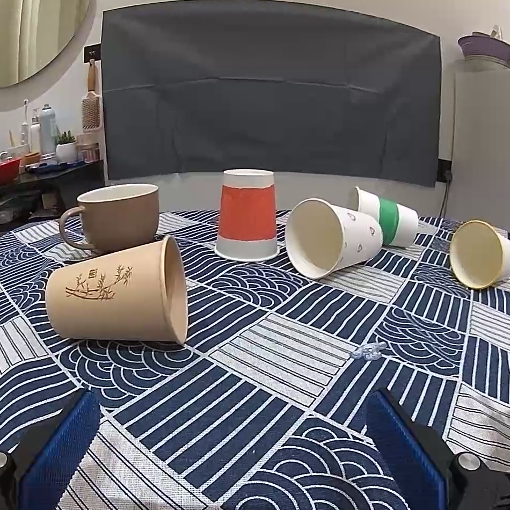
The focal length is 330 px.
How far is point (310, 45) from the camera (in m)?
0.795
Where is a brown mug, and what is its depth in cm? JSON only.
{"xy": [123, 214], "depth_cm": 33.9}
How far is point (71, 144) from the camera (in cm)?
89.2
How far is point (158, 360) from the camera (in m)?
0.206
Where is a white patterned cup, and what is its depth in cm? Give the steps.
Location: (328, 238)
Edge pixels: (319, 199), (344, 267)
Size in the image = √((344 - 319)² + (267 - 199)²) = 72 px
Actual size ≈ 6.7 cm
Distance = focal length × actual size / size in the image = 330 × 6.7 / 72 = 30.7 cm
